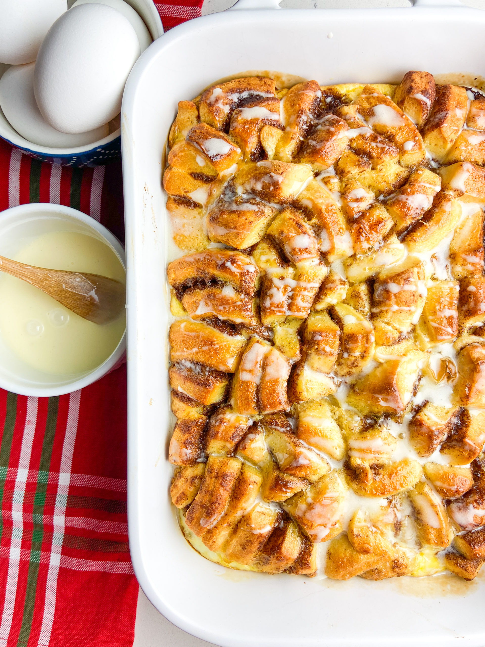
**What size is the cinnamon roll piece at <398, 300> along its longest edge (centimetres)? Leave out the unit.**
4.8

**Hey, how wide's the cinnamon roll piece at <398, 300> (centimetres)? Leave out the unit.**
2.7

